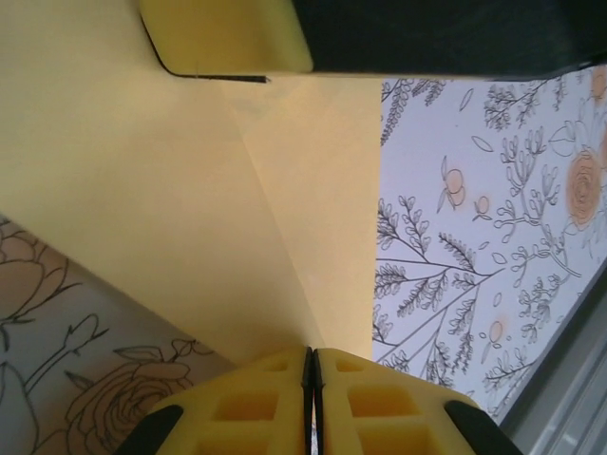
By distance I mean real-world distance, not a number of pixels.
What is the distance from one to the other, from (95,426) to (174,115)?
0.218 feet

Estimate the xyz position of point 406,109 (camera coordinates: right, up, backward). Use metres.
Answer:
(0.032, 0.037, -0.116)

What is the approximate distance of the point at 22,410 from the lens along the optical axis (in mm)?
69

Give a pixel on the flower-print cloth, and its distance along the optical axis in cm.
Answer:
(476, 236), 14.1 cm

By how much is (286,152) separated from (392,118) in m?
0.04

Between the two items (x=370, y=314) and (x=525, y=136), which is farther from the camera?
(x=525, y=136)

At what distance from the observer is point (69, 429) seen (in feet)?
0.24

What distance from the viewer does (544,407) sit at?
196mm

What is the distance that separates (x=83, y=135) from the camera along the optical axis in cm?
7.0

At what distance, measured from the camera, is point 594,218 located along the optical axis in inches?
7.83

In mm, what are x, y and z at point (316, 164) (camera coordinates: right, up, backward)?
(4, 17, -100)

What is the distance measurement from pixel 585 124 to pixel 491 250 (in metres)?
0.10

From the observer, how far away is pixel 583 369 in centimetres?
21.1

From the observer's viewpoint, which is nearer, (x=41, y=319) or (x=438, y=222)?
(x=41, y=319)

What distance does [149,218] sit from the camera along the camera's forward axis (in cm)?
7.8

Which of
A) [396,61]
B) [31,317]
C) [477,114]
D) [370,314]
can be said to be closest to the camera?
[396,61]

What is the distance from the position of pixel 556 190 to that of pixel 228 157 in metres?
0.16

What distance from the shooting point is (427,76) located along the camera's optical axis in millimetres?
49
